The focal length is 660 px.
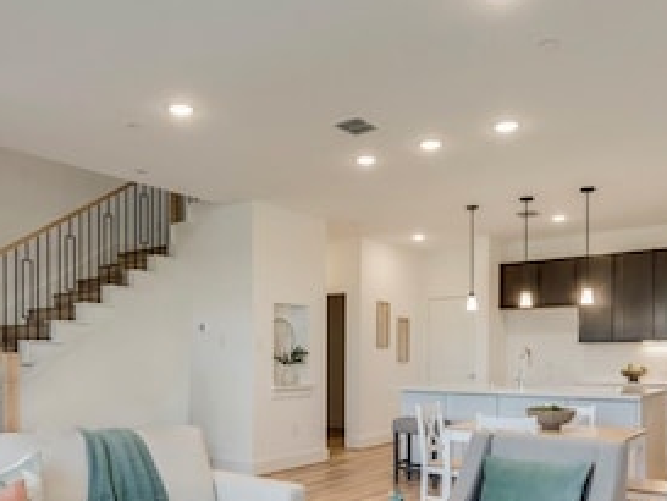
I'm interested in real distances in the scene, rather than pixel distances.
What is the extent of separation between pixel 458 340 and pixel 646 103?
5.49 m

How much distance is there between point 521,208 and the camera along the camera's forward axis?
7272 millimetres

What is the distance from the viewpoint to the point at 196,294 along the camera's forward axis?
7.28m

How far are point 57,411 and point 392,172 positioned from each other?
153 inches

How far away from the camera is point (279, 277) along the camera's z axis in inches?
279

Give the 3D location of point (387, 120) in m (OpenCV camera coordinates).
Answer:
(0.35, -0.82, 4.57)

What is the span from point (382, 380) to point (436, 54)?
230 inches

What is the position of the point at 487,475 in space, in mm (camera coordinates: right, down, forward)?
(698, 1027, 2890)

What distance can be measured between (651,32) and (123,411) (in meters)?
5.66

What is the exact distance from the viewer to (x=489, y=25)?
3.32 m

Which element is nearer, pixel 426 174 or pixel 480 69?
pixel 480 69

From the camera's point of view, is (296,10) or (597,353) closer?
(296,10)

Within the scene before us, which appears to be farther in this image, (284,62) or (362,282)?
(362,282)

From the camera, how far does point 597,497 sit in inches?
103

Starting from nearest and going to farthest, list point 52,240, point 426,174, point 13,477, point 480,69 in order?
point 13,477, point 480,69, point 426,174, point 52,240

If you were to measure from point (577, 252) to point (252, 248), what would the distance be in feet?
14.7

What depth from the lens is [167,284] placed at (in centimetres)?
735

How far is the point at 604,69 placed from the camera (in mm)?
3824

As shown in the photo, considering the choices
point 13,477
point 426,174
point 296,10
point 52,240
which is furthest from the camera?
point 52,240

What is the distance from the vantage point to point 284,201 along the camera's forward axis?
273 inches

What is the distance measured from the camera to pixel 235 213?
7016mm

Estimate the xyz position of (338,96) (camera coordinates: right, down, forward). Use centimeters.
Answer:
(2, -89, 416)

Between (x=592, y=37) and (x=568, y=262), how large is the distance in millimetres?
5229
